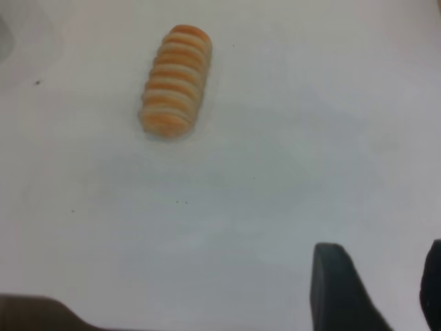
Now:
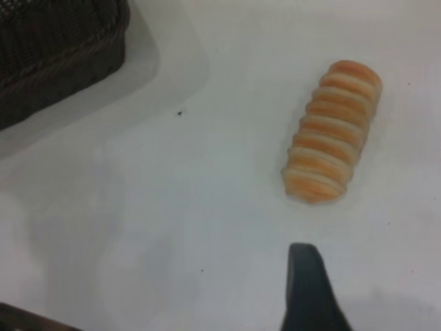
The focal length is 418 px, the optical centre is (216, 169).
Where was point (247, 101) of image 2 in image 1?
[102, 67]
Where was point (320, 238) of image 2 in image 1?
[179, 168]
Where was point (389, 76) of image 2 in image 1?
[218, 42]
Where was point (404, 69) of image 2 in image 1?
[229, 37]
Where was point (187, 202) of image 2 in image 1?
[53, 156]
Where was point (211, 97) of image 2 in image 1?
[69, 67]
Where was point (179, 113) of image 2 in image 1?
[37, 82]
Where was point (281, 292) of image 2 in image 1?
[149, 216]
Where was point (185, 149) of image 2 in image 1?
[47, 111]
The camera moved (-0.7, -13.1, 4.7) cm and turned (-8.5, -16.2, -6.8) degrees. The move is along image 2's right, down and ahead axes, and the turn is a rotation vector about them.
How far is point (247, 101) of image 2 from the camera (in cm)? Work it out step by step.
In image 1: (102, 67)
Lens distortion: small
Corrected for the turn = (102, 67) rotated by (8.5, 16.2, 6.8) degrees = (237, -4)
Disparity in y = -4 − 101 = -105 px
Pixels from centre = -4 − 169 = -173 px
Depth = (focal length × move down − pixels from centre × move ahead) ÷ disparity = (418 × (-13.1) − (-173) × 4.7) ÷ (-105) = (-5475.8 − (-813.1)) ÷ (-105) = -4662.7 ÷ (-105) = 44.4 cm
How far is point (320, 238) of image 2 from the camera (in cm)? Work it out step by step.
In image 1: (179, 168)
Lens distortion: small
Corrected for the turn = (179, 168) rotated by (8.5, 16.2, 6.8) degrees = (303, 107)
Disparity in y = 107 − 238 = -131 px
Pixels from centre = 107 − 169 = -62 px
Depth = (focal length × move down − pixels from centre × move ahead) ÷ disparity = (418 × (-13.1) − (-62) × 4.7) ÷ (-131) = (-5475.8 − (-291.4)) ÷ (-131) = -5184.4 ÷ (-131) = 39.6 cm
